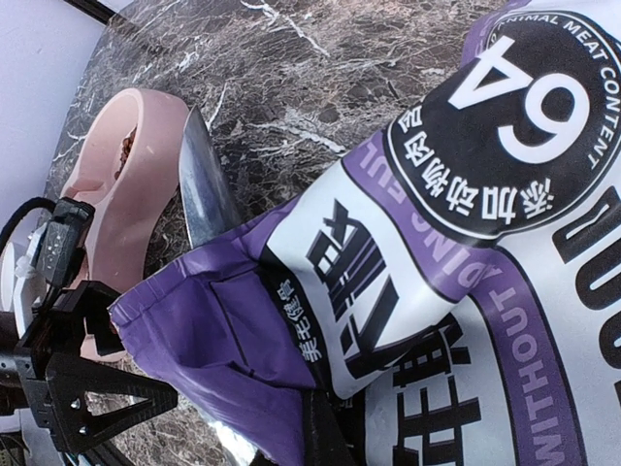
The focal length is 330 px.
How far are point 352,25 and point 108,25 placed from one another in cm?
62.2

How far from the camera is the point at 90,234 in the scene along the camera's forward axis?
274 mm

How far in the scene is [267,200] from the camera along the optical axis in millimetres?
241

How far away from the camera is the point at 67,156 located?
47.4 cm

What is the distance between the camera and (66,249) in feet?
0.536

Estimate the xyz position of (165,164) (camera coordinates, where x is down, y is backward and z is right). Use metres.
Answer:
(-0.063, -0.280, -0.123)

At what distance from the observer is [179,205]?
0.948ft

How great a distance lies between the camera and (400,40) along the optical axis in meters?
0.210

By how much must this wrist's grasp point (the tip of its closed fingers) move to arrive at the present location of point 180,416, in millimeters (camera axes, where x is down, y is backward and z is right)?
(107, -155, -106)

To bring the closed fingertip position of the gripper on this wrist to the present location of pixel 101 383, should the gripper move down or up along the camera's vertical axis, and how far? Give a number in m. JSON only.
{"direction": "down", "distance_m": 0.031}

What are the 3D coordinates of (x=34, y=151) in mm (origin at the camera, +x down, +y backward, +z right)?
(-169, -518, -550)

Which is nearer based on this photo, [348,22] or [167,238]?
[348,22]

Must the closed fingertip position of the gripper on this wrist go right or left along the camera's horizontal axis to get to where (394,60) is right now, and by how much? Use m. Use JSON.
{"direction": "right", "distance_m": 0.066}

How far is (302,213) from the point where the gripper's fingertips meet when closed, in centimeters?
6.1

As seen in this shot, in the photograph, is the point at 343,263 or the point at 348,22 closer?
the point at 343,263

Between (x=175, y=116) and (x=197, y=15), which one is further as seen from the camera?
(x=197, y=15)

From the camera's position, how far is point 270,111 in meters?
0.256

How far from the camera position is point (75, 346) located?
191 mm

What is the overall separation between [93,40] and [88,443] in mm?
797

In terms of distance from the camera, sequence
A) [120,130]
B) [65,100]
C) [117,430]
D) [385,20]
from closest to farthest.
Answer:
1. [117,430]
2. [385,20]
3. [120,130]
4. [65,100]

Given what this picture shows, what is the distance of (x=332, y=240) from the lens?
102 millimetres

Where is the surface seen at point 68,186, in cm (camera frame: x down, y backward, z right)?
(-5.6, -32.6, -27.7)

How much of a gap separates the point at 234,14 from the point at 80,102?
0.393 meters

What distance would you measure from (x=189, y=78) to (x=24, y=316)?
0.924 feet

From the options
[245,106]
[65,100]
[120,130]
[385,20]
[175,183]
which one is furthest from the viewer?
[65,100]

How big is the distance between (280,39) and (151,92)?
13.6 cm

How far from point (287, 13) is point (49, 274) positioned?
0.294 m
